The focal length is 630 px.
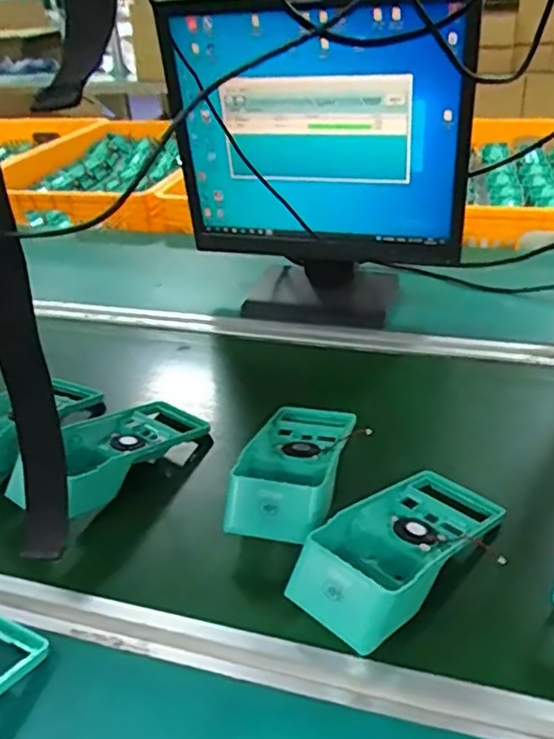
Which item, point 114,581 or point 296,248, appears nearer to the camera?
point 114,581

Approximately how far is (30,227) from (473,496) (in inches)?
43.04

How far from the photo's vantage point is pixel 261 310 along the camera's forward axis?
87.1 cm

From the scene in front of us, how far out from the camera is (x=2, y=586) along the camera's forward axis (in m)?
0.511

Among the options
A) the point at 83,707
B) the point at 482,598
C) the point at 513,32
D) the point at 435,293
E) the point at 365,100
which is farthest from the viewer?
the point at 513,32

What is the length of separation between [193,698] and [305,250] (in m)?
0.632

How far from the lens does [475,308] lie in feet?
2.920

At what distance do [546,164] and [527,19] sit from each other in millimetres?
1277

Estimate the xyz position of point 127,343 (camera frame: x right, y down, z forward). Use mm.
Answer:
(-203, -36, 863)

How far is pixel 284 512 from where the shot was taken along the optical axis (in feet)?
1.628

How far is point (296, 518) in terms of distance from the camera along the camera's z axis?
49.4 centimetres

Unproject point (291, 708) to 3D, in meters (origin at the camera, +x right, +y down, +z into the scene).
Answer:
(0.009, 0.219, 0.411)

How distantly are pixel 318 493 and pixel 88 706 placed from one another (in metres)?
0.216

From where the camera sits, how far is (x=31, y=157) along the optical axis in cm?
151.3

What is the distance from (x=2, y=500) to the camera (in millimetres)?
586

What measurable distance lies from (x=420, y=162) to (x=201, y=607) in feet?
1.815

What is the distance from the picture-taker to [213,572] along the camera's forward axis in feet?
1.672

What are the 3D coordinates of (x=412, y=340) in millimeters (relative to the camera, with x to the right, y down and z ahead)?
(170, -36, 794)

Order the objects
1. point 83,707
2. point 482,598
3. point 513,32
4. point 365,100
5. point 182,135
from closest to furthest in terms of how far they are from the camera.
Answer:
point 83,707, point 482,598, point 365,100, point 182,135, point 513,32

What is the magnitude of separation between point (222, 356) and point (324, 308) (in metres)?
0.178

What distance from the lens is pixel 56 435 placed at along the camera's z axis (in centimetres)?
34.7

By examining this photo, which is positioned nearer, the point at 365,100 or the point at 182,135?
the point at 365,100
